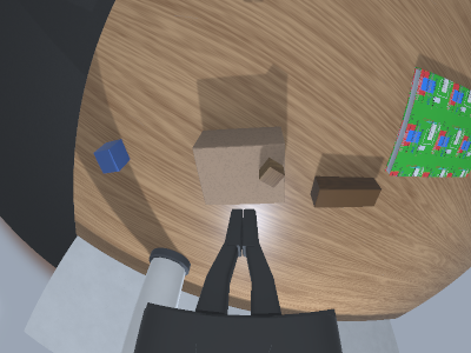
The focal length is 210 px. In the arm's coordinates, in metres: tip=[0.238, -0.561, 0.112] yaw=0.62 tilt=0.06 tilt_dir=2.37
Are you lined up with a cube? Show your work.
Cube: pixel (271, 173)
Where the gripper would land: (248, 164)
Gap right in the picture ≈ 0.023 m
Gap up in the picture ≈ 0.001 m
Picture right, in the arm's axes = (cos(yaw), sin(yaw)) = (cos(0.62), sin(0.62)) = (0.814, 0.581)
Picture up, in the arm's axes = (-sin(yaw), cos(yaw)) = (-0.581, 0.814)
Move = gap right * picture right + gap up * picture up = 0.023 * (0.814, 0.581) + 0.001 * (-0.581, 0.814) = (0.018, 0.014) m
Target = tip + move = (0.238, -0.561) + (0.018, 0.014) = (0.256, -0.547) m
Length of the move = sqrt(0.018^2 + 0.014^2) = 0.023 m
Lined up (within 0.02 m)? 0.023 >= 0.02, so no
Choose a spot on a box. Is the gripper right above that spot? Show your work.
Box: pixel (238, 165)
Where the gripper would land: (248, 164)
Gap right in the picture ≈ -0.009 m
Gap up in the picture ≈ -0.001 m
Picture right, in the arm's axes = (cos(yaw), sin(yaw)) = (cos(0.62), sin(0.62)) = (0.814, 0.581)
Picture up, in the arm's axes = (-sin(yaw), cos(yaw)) = (-0.581, 0.814)
Move = gap right * picture right + gap up * picture up = -0.009 * (0.814, 0.581) + (-0.001) * (-0.581, 0.814) = (-0.007, -0.006) m
Target = tip + move = (0.238, -0.561) + (-0.007, -0.006) = (0.231, -0.567) m
Length of the move = sqrt((-0.007)^2 + (-0.006)^2) = 0.009 m
Lined up (within 0.02 m)? 0.009 < 0.02, so yes
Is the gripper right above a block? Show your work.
Block: pixel (344, 192)
Where the gripper would land: (248, 164)
Gap right in the picture ≈ 0.121 m
Gap up in the picture ≈ -0.054 m
Picture right, in the arm's axes = (cos(yaw), sin(yaw)) = (cos(0.62), sin(0.62)) = (0.814, 0.581)
Picture up, in the arm's axes = (-sin(yaw), cos(yaw)) = (-0.581, 0.814)
Move = gap right * picture right + gap up * picture up = 0.121 * (0.814, 0.581) + (-0.054) * (-0.581, 0.814) = (0.130, 0.026) m
Target = tip + move = (0.238, -0.561) + (0.130, 0.026) = (0.368, -0.535) m
Length of the move = sqrt(0.130^2 + 0.026^2) = 0.133 m
Lined up (within 0.02 m)? 0.133 >= 0.02, so no
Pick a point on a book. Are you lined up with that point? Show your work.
Book: pixel (439, 128)
Where the gripper would land: (248, 164)
Gap right in the picture ≈ 0.274 m
Gap up in the picture ≈ 0.035 m
Picture right, in the arm's axes = (cos(yaw), sin(yaw)) = (cos(0.62), sin(0.62)) = (0.814, 0.581)
Picture up, in the arm's axes = (-sin(yaw), cos(yaw)) = (-0.581, 0.814)
Move = gap right * picture right + gap up * picture up = 0.274 * (0.814, 0.581) + 0.035 * (-0.581, 0.814) = (0.203, 0.188) m
Target = tip + move = (0.238, -0.561) + (0.203, 0.188) = (0.441, -0.373) m
Length of the move = sqrt(0.203^2 + 0.188^2) = 0.277 m
Lined up (within 0.02 m)? 0.277 >= 0.02, so no
